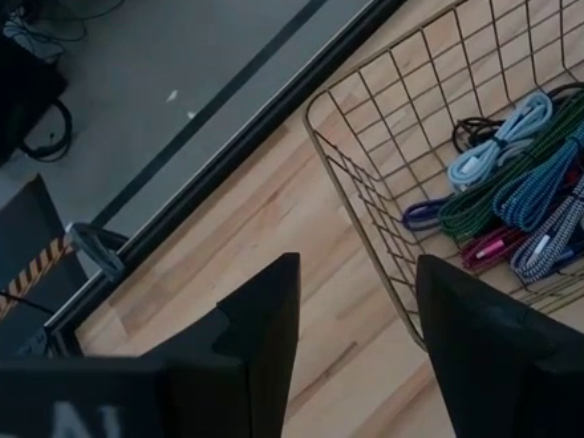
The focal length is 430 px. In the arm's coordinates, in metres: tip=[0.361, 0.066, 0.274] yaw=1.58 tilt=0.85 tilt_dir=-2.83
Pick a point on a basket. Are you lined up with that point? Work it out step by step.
Basket: at (566, 19)
Where the gripper would land, going straight down: (450, 368)
Error right in the image ≈ 0.153 m
Error up in the image ≈ 0.315 m
Image right, in the arm's axes = (cos(yaw), sin(yaw)) = (cos(1.58), sin(1.58)) = (-0.009, 1.000)
Image up, in the arm's axes = (-sin(yaw), cos(yaw)) = (-1.000, -0.009)
Move = error right × image right + error up × image up = 0.153 × (-0.009, 1.000) + 0.315 × (-1.000, -0.009) = (-0.316, 0.150) m
New position = tip + move = (0.361, 0.066) + (-0.316, 0.150) = (0.045, 0.216) m
Distance to move = √((-0.316)² + 0.150²) = 0.350 m
Lined up (within 0.02 m)? 0.350 ≥ 0.02, so no
